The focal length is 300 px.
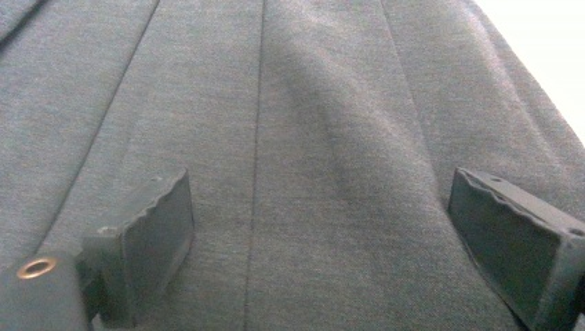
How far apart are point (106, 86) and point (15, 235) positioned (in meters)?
0.085

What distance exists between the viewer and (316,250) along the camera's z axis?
0.093 m

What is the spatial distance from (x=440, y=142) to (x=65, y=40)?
21.0 cm

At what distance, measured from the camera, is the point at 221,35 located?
0.177 metres

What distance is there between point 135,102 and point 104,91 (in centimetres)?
2.3

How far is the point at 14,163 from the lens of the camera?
115 millimetres

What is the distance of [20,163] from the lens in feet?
0.379

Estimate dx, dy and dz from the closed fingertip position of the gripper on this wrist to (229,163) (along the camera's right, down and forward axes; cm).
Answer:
(-3.3, -0.7, 0.3)

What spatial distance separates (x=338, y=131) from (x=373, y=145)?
0.56 inches

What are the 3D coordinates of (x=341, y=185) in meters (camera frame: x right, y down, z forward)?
(0.017, 0.007, 0.103)

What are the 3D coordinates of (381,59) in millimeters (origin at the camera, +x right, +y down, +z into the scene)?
(48, -57, 161)

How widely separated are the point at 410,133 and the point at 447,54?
65 mm

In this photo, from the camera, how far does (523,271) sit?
0.066 m

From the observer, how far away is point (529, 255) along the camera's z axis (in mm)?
65

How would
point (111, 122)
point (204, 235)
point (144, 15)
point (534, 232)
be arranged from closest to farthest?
point (534, 232) → point (204, 235) → point (111, 122) → point (144, 15)

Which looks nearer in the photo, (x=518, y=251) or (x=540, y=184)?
(x=518, y=251)

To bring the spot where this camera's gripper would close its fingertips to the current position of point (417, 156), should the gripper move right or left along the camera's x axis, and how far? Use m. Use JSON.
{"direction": "right", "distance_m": 0.038}

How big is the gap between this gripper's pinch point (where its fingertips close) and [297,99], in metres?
0.043

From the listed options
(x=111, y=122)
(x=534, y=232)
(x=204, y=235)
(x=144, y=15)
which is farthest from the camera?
(x=144, y=15)

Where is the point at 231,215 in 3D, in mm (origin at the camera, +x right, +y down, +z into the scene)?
(-20, 17, 100)

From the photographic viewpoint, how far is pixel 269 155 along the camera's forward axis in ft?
0.388

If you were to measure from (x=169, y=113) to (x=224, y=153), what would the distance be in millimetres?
39

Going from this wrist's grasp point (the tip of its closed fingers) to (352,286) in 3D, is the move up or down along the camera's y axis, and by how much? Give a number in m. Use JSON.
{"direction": "down", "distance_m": 0.029}

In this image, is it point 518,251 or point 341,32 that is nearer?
point 518,251

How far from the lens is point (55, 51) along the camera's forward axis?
17.1 centimetres

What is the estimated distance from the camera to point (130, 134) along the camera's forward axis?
128 mm

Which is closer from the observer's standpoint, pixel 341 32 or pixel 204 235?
pixel 204 235
